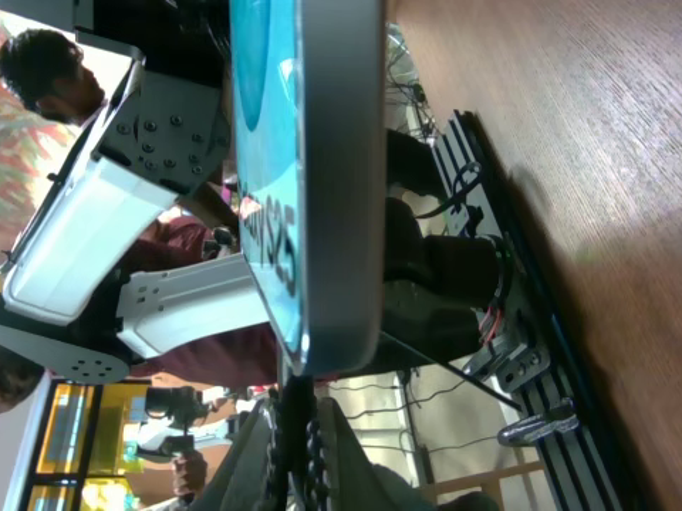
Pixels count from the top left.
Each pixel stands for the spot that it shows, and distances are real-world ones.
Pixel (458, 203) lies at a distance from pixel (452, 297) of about 5.0 inches.
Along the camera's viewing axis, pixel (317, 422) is 3.1 inches out.
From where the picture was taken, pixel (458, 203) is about 18.9 inches away.
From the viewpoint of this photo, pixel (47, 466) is 134.0 inches away.
